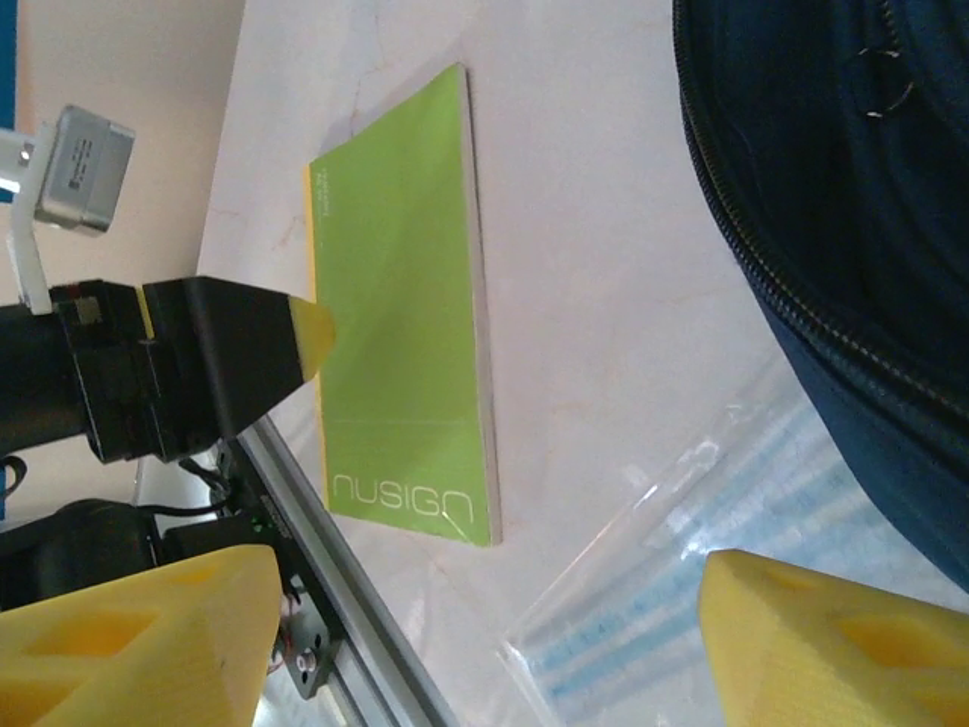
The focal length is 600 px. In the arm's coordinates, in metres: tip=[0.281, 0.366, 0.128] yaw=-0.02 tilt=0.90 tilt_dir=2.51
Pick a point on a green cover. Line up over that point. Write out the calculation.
Green cover: at (395, 241)
Spot straight below the gripper: (767, 479)
Gap right in the picture ≈ -0.184 m
Gap up in the picture ≈ 0.094 m
Picture right, in the arm's axes = (cos(yaw), sin(yaw)) = (cos(-0.02), sin(-0.02)) = (1.000, -0.020)
Picture up, in the arm's axes = (-sin(yaw), cos(yaw)) = (0.020, 1.000)
Move = gap right × picture right + gap up × picture up = -0.184 × (1.000, -0.020) + 0.094 × (0.020, 1.000) = (-0.182, 0.098) m
Target = tip + move = (0.281, 0.366) + (-0.182, 0.098) = (0.099, 0.464) m
Length of the move = √((-0.182)² + 0.098²) = 0.207 m
Already lined up (within 0.02 m)? 0.207 ≥ 0.02, so no
